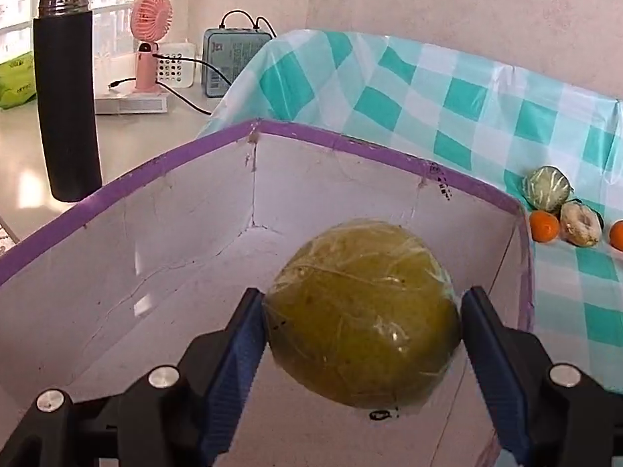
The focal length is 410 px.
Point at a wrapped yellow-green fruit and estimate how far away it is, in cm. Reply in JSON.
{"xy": [362, 313], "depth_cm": 10.2}
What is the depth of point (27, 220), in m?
0.318
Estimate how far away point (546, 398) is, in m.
0.070
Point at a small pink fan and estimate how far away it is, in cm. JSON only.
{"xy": [151, 42], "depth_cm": 63.3}
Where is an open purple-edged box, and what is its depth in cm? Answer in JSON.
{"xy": [101, 283], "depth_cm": 23.8}
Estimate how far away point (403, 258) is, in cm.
11.5
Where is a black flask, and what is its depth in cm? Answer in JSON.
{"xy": [67, 99], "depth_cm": 31.8}
